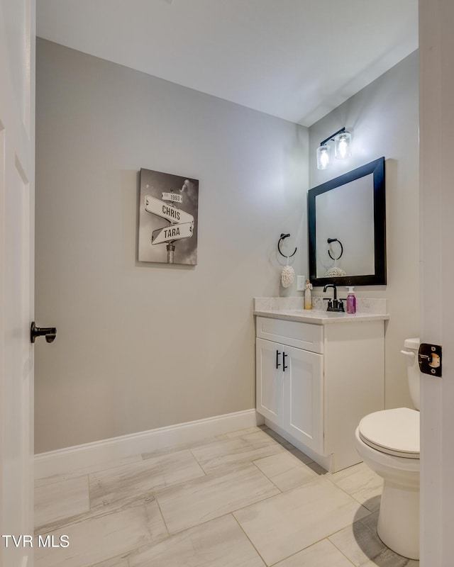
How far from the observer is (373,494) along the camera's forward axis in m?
1.51

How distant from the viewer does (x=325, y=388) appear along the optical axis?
165 centimetres

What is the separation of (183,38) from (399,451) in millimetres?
2370

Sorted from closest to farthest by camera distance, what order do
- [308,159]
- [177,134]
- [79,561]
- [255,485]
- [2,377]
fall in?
1. [2,377]
2. [79,561]
3. [255,485]
4. [177,134]
5. [308,159]

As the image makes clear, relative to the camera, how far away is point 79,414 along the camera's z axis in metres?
1.78

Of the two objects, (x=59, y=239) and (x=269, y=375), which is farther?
(x=269, y=375)

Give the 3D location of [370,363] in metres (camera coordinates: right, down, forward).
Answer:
(0.91, 0.51, 1.83)

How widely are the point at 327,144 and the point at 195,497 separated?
256cm

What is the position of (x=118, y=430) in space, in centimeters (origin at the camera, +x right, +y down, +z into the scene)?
(-70, 95, 187)

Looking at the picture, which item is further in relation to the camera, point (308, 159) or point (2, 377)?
point (308, 159)

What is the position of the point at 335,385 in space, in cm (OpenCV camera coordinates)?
(63, 59, 168)

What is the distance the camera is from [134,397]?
6.29ft

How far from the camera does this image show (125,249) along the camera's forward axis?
190cm

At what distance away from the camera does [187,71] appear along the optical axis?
1.96 meters

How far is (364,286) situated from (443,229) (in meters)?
1.56

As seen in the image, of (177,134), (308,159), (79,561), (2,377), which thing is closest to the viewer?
(2,377)

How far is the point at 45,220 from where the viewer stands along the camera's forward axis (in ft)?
5.54

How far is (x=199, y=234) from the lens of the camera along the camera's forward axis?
2115 millimetres

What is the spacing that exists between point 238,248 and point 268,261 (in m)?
0.29

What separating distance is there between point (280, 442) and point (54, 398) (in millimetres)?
1495

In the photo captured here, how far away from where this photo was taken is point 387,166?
1923mm

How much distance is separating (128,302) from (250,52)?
1.76 m

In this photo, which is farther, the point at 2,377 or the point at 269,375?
the point at 269,375
